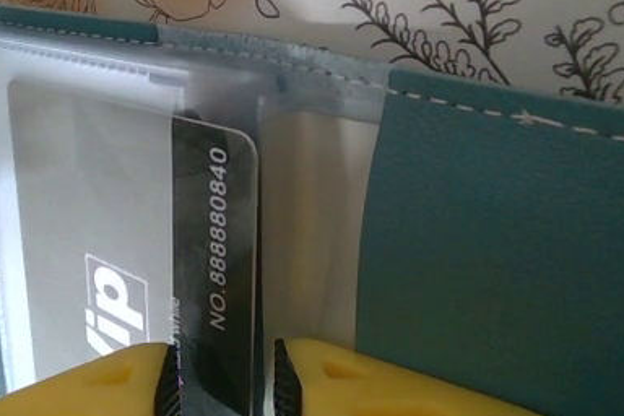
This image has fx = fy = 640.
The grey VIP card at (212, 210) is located 2.6 centimetres from the end effector's fingertips.
